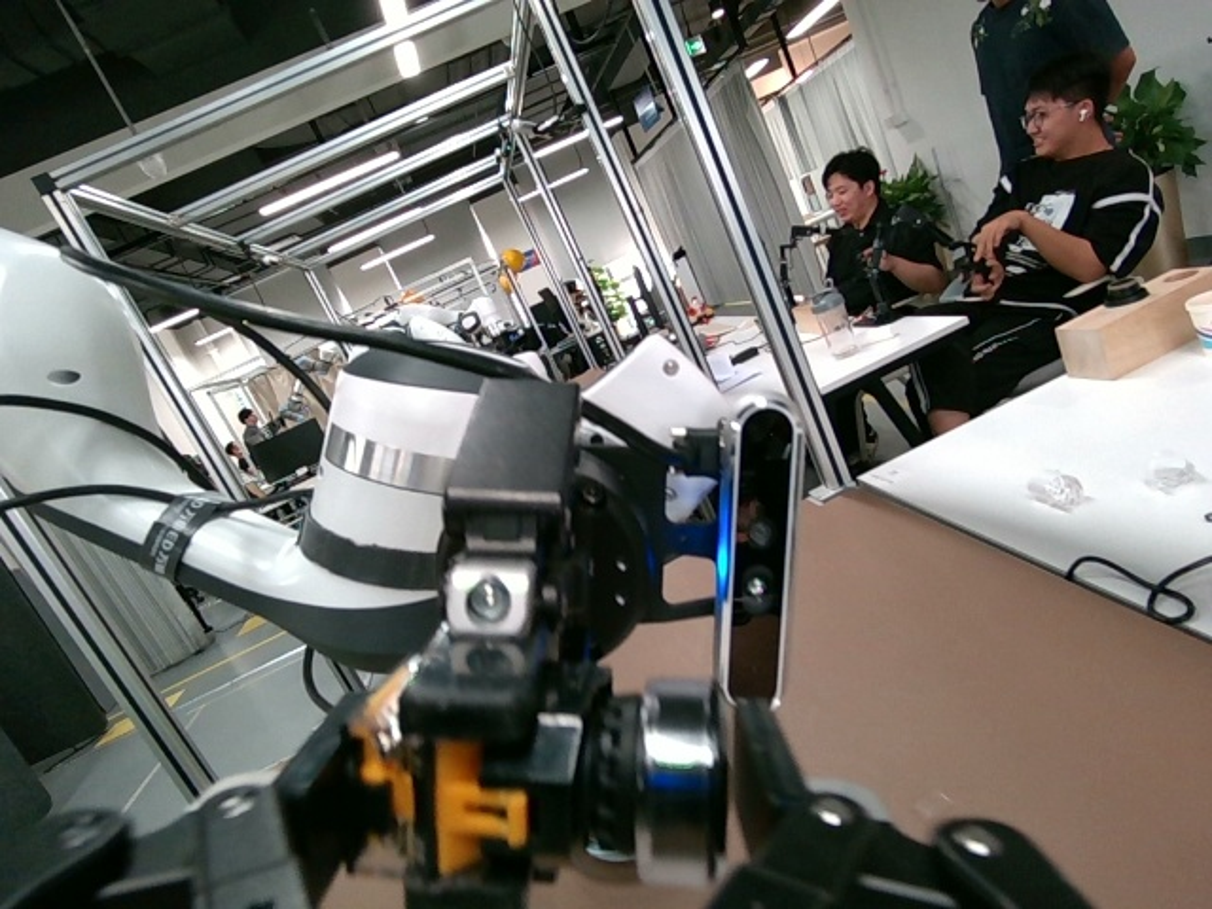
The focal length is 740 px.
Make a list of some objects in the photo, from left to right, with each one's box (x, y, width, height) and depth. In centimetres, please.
- clear plastic bottle: [811, 286, 47, 72], 226.2 cm
- wooden block: [1057, 267, 155, 112], 118.9 cm
- black cable: [1064, 555, 148, 70], 70.6 cm

